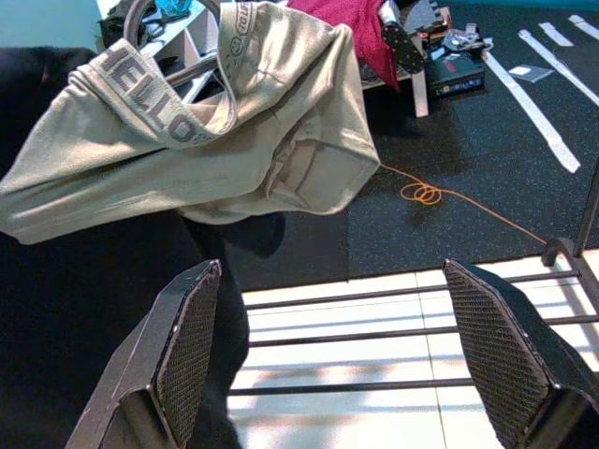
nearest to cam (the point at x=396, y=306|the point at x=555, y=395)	point at x=555, y=395
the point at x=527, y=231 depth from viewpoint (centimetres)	97.8
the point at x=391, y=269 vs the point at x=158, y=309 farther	point at x=391, y=269
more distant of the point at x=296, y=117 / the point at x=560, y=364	point at x=296, y=117
